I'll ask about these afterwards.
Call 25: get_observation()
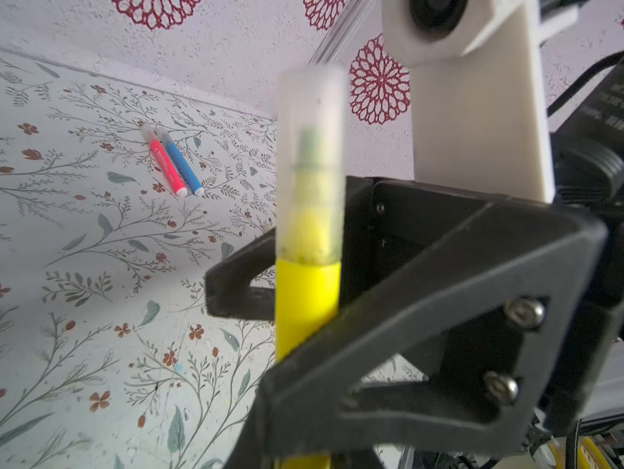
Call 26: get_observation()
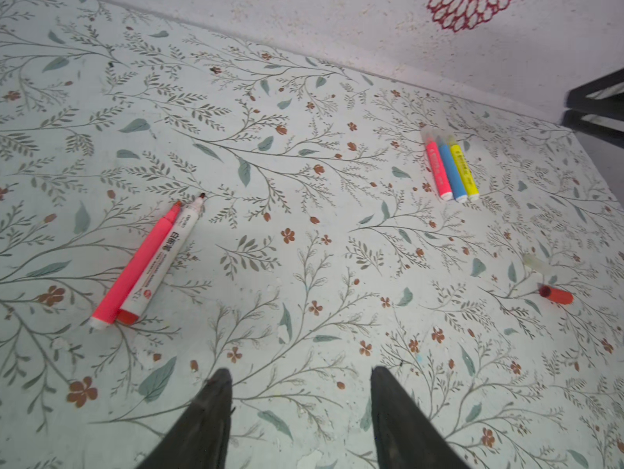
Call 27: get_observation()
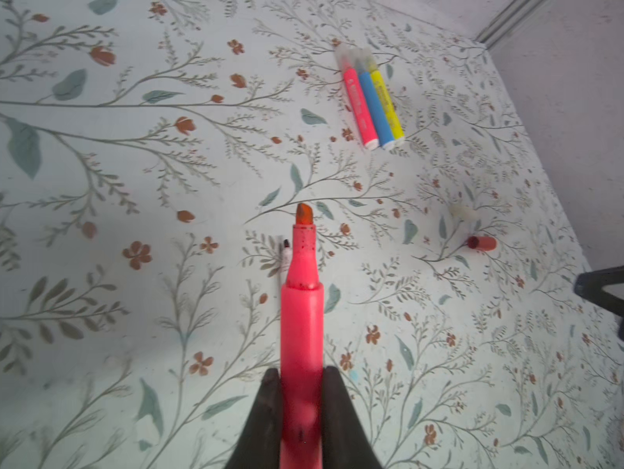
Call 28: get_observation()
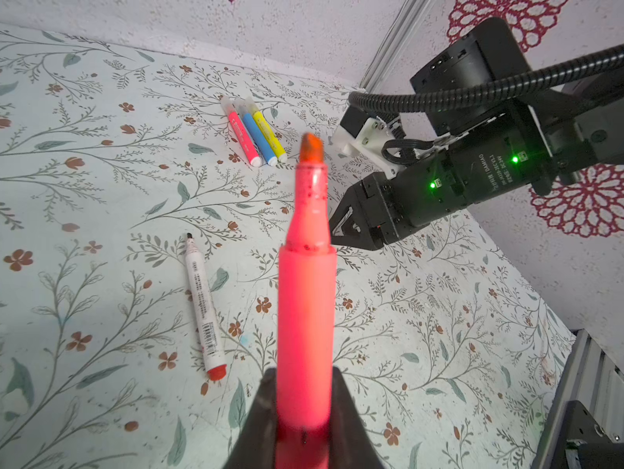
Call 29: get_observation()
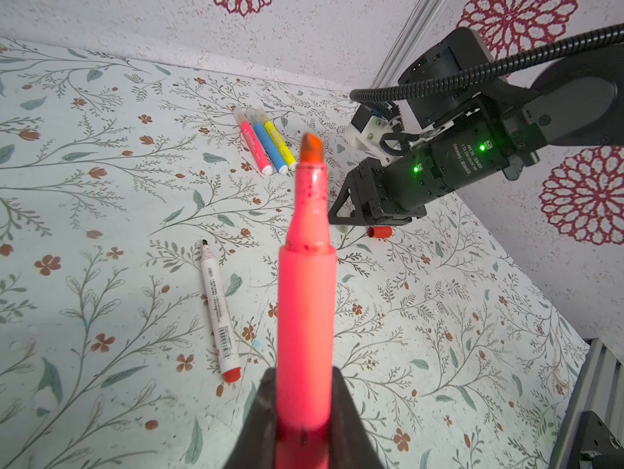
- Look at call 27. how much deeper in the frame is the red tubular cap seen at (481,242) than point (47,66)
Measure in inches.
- 6.4 in.
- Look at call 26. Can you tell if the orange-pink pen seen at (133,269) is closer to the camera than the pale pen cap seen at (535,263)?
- Yes.
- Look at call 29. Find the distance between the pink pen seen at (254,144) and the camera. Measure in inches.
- 15.4 in.
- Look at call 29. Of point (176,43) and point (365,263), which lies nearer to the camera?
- Point (365,263).
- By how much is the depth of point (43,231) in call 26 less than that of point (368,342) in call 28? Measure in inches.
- 3.0 in.
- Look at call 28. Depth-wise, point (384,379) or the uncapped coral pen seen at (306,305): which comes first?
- The uncapped coral pen seen at (306,305).
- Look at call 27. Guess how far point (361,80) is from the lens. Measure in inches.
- 13.0 in.
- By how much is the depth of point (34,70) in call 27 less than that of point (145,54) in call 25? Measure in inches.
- 12.1 in.
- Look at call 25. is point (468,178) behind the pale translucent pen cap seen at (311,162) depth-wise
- Yes.
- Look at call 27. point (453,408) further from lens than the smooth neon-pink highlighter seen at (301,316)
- Yes.
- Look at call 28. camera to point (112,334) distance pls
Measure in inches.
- 7.9 in.
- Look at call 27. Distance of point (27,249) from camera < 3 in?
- No.
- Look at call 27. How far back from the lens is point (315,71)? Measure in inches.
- 12.0 in.
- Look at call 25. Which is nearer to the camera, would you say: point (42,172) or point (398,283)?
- Point (398,283).
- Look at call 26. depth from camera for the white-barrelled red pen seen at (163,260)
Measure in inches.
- 9.1 in.
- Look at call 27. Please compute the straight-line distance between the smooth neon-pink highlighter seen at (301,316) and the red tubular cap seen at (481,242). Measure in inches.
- 13.3 in.
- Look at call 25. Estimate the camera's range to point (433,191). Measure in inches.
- 3.8 in.
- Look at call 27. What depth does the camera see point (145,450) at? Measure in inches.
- 5.8 in.
